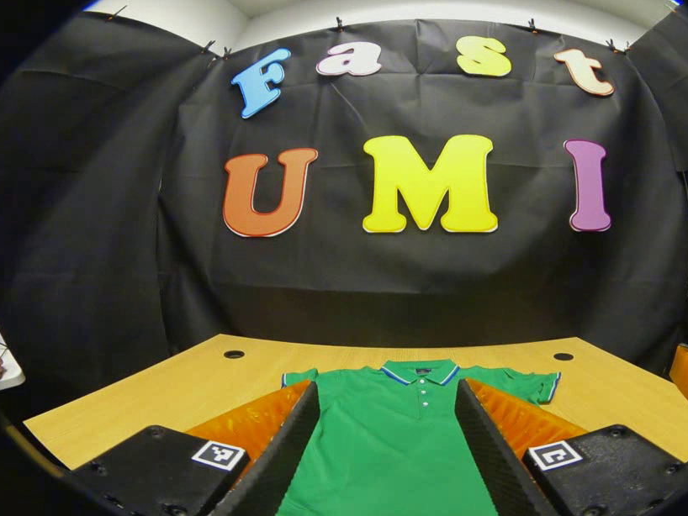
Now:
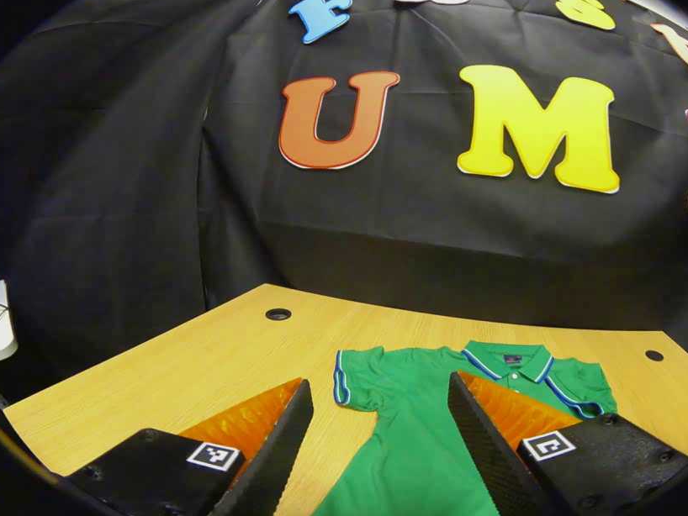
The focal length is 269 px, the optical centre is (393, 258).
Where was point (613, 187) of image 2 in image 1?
[492, 226]
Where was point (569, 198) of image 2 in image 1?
[456, 241]
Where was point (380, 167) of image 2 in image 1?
[304, 232]
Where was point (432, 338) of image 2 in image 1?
[357, 362]
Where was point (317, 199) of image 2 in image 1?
[256, 261]
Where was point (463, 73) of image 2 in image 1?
[366, 146]
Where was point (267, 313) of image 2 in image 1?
[224, 354]
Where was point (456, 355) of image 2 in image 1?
[375, 372]
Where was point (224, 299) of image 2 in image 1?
[186, 347]
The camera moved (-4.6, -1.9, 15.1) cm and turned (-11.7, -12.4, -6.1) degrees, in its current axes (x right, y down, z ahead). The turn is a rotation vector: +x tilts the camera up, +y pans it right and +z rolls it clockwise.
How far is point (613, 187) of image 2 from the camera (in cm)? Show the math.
In image 1: (492, 226)
Lens distortion: too large to triangulate
Depth by eye ≈ 38.3 cm
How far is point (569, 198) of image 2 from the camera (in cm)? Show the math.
In image 1: (456, 241)
Lens distortion: too large to triangulate
Depth by eye ≈ 42.7 cm
